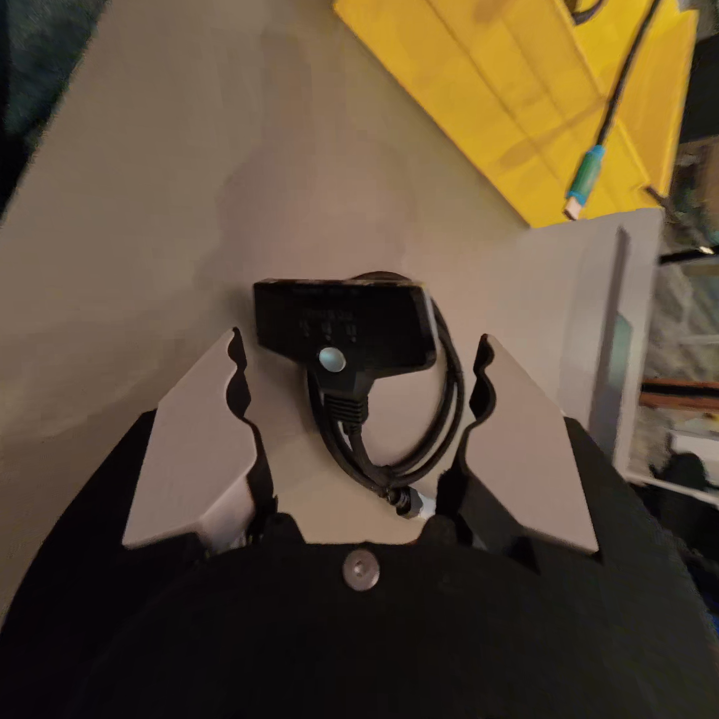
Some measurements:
(1) Using depth, how far is the spot at <449, 389> from the spot at <403, 301>? A rough figure will do. Say it as you would aloud.
Solution: Sixteen centimetres
(2) Judge whether the spot at <86, 472> lies more than 20 centimetres away from the camera.
Solution: No
(3) The spot at <382, 623> is how far from the spot at <86, 472>? A rough figure will do. Say it as you would aloud.
Solution: Sixteen centimetres
(4) Work out how far the spot at <595, 425> is from the camera's viewpoint. A rough figure will do. Say it as you would aloud.
Solution: Forty-five centimetres
(5) Next, the distance between the spot at <595, 425> and the spot at <371, 57>. A rough figure will do. Say it as you would aloud.
Solution: Fifty-one centimetres
